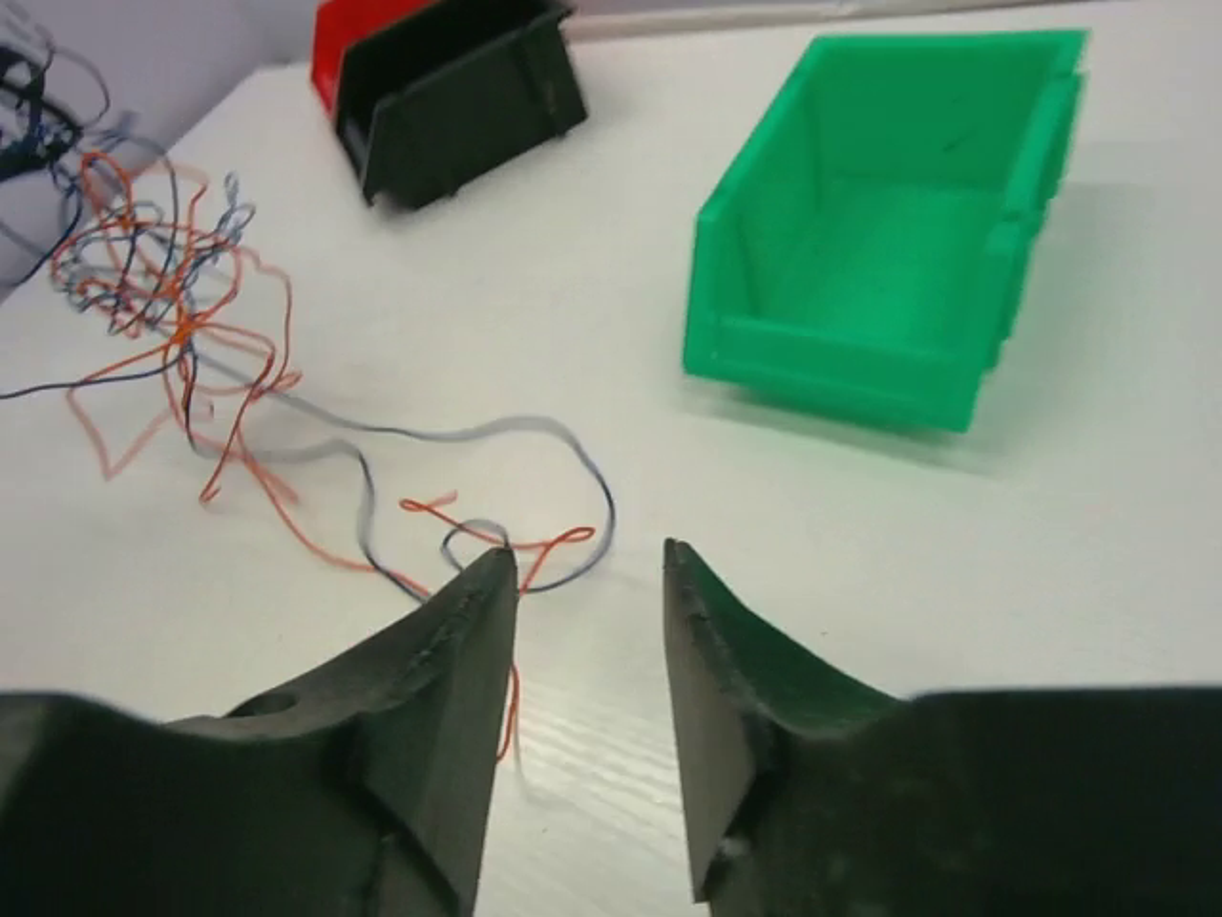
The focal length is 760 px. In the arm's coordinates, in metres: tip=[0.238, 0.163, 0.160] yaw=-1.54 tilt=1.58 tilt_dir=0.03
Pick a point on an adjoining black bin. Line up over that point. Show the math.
Adjoining black bin: pixel (461, 86)
Where the gripper would land: (719, 783)
Error right in the picture ≈ -0.112 m
Error up in the picture ≈ 0.412 m
Picture right, in the arm's axes = (cos(yaw), sin(yaw)) = (cos(-1.54), sin(-1.54)) = (0.031, -1.000)
Picture up, in the arm's axes = (-sin(yaw), cos(yaw)) = (1.000, 0.031)
Move = error right × picture right + error up × picture up = -0.112 × (0.031, -1.000) + 0.412 × (1.000, 0.031) = (0.409, 0.125) m
Target = tip + move = (0.238, 0.163) + (0.409, 0.125) = (0.647, 0.288) m
Distance to move = √(0.409² + 0.125²) = 0.428 m
Lined up already (within 0.02 m)? 0.428 ≥ 0.02, so no
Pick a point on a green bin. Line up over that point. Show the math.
Green bin: pixel (867, 230)
Where the gripper would land: (719, 783)
Error right in the picture ≈ 0.104 m
Error up in the picture ≈ 0.260 m
Picture right, in the arm's axes = (cos(yaw), sin(yaw)) = (cos(-1.54), sin(-1.54)) = (0.031, -1.000)
Picture up, in the arm's axes = (-sin(yaw), cos(yaw)) = (1.000, 0.031)
Move = error right × picture right + error up × picture up = 0.104 × (0.031, -1.000) + 0.260 × (1.000, 0.031) = (0.263, -0.096) m
Target = tip + move = (0.238, 0.163) + (0.263, -0.096) = (0.501, 0.067) m
Distance to move = √(0.263² + (-0.096)²) = 0.280 m
Lined up already (within 0.02 m)? 0.280 ≥ 0.02, so no
